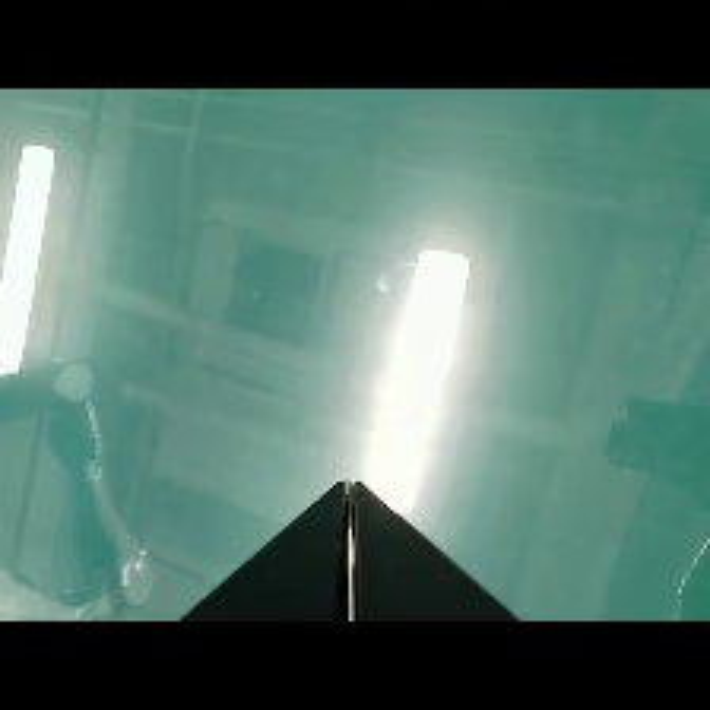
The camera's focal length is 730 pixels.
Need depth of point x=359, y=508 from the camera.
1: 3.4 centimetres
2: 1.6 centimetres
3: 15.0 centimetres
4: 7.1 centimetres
3

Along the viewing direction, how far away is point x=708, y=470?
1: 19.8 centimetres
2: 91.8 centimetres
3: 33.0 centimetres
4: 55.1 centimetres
3

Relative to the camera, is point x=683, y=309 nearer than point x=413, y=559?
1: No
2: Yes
1

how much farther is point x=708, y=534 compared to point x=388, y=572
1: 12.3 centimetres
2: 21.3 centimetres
2

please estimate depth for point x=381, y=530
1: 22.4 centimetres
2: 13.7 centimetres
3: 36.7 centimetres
2

